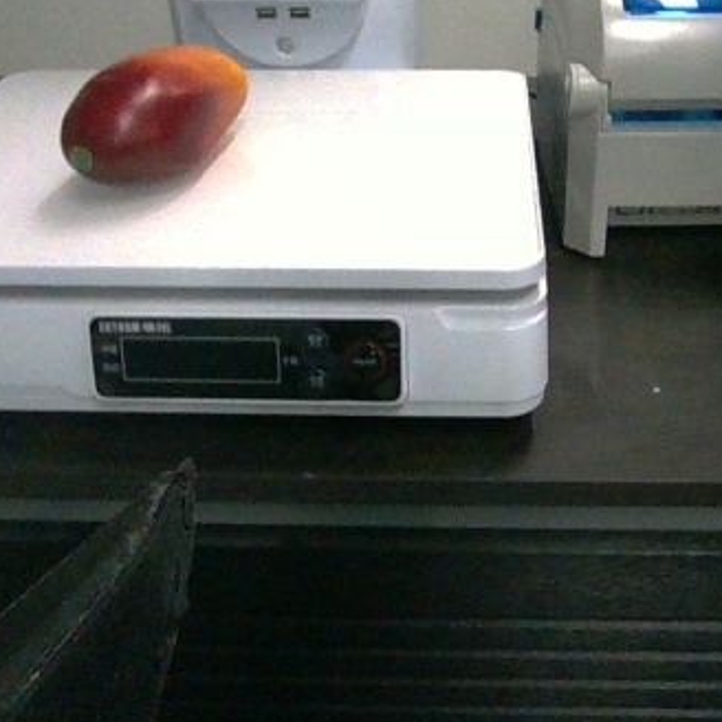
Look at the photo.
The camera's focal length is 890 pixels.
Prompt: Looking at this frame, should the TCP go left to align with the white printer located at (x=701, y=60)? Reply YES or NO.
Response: NO

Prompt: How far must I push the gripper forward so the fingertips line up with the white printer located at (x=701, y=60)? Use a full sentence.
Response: Depth-wise, along the approach, the white printer located at (x=701, y=60) lies in front of the fingers by 0.417m.

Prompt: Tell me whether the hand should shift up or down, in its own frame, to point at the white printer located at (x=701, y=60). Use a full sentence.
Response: To aim directly at the white printer located at (x=701, y=60), the end effector must shift, in its own frame, down.

